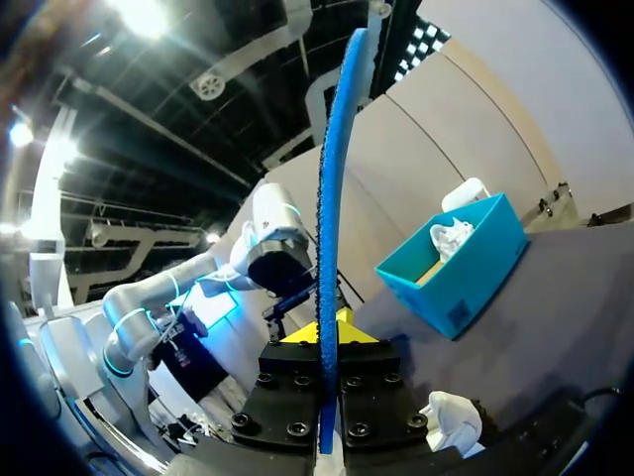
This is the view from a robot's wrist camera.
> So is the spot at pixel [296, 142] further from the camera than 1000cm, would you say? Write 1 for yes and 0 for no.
0
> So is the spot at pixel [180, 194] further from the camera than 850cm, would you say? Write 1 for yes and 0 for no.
0
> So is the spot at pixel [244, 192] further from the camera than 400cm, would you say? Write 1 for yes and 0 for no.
1
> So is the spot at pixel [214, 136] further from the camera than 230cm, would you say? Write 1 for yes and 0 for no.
1
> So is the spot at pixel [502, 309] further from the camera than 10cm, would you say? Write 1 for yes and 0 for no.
1
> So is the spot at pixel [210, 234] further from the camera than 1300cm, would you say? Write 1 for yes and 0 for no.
0
